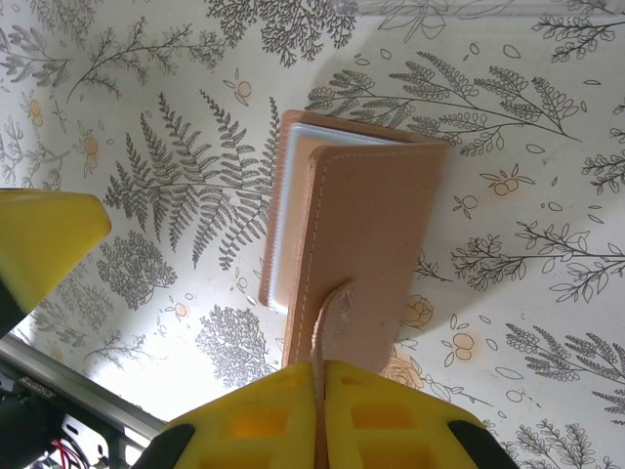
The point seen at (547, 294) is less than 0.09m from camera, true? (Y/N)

N

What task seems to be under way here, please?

The gripper seems to be opening or closing the cover of a small wallet-like holder by its strap.

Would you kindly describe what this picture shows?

A yellow gripper is holding the strap of a tan, wallet-like holder with pale sleeves inside, on a white surface printed with ferns, leafy sprigs and small orange fruits or flowers.

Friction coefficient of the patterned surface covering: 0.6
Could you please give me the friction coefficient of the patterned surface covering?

It is 0.6.

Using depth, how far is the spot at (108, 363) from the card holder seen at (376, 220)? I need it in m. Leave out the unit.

0.278

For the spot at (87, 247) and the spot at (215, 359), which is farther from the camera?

spot at (215, 359)

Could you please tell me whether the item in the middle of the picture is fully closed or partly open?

It is partly open, with its cover lifted by the gripper.

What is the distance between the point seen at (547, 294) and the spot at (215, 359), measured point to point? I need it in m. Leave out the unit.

0.192

